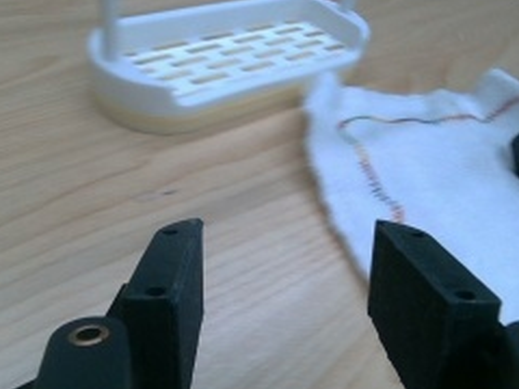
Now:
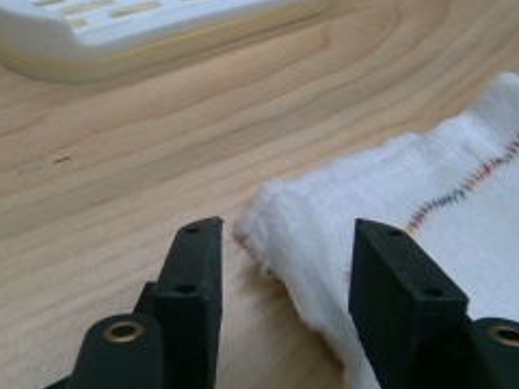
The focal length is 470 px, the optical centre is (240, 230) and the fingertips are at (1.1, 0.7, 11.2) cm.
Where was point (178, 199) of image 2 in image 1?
[262, 223]
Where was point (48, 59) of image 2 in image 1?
[149, 116]
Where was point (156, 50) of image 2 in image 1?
[228, 110]
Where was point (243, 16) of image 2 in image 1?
[291, 84]
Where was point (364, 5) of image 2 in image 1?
[380, 75]
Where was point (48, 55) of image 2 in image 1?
[150, 112]
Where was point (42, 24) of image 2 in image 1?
[149, 90]
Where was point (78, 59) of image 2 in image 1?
[173, 116]
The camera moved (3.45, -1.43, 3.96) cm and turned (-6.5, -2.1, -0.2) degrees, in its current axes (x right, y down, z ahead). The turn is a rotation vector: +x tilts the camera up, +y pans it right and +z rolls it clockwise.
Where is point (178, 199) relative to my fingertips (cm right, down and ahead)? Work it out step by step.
Match in image 1: (262, 223)
Lens distortion: small
Without the rotation = (262, 223) rotated by (6.5, 2.1, 0.2) degrees = (280, 169)
Parallax in x = 280 − 178 = 102 px
Pixels from centre = 280 − 240 = 40 px
Depth = (focal length × move right − pixels from centre × move ahead) ÷ parallax = (470 × 3.45 − 40 × 3.96) ÷ 102 = (1621.5 − 158.4) ÷ 102 = 1463.1 ÷ 102 = 14.3 cm
Right of the camera = (x − centre x) × depth ÷ focal length = (178 − 240) × 14.3 ÷ 470 = -1.9 cm
Down from the camera = (y − centre y) × depth ÷ focal length = (199 − 230) × 14.3 ÷ 470 = -0.9 cm
From the fingertips = (right, down, depth) − fingertips = (-1.9, -0.9, 14.3) − (1.1, 0.7, 11.2) = (-3.0, -1.6, 3.1) cm
Between the fingers? no
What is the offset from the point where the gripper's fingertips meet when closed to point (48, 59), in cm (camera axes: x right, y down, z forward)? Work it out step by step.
Match in image 1: (149, 116)
Lens distortion: small
Without the rotation = (149, 116) rotated by (6.5, 2.1, 0.2) degrees = (164, 58)
Parallax in x = 164 − 48 = 116 px
Pixels from centre = 164 − 240 = -76 px
Depth = (focal length × move right − pixels from centre × move ahead) ÷ parallax = (470 × 3.45 − (-76) × 3.96) ÷ 116 = (1621.5 − (-300.96)) ÷ 116 = 1922.46 ÷ 116 = 16.6 cm
Right of the camera = (x − centre x) × depth ÷ focal length = (48 − 240) × 16.6 ÷ 470 = -6.8 cm
Down from the camera = (y − centre y) × depth ÷ focal length = (59 − 230) × 16.6 ÷ 470 = -6.0 cm
From the fingertips = (right, down, depth) − fingertips = (-6.8, -6.0, 16.6) − (1.1, 0.7, 11.2) = (-7.9, -6.7, 5.4) cm
Between the fingers? no
